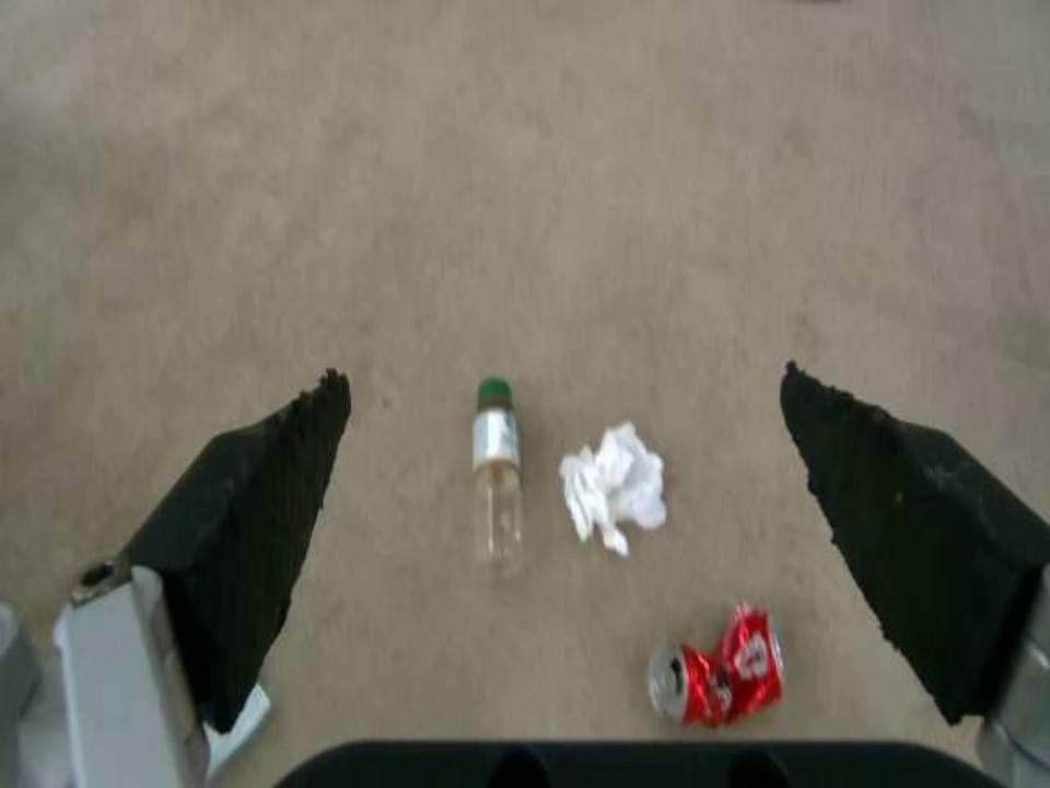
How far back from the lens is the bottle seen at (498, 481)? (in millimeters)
562 millimeters
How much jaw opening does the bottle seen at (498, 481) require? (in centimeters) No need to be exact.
5 centimeters
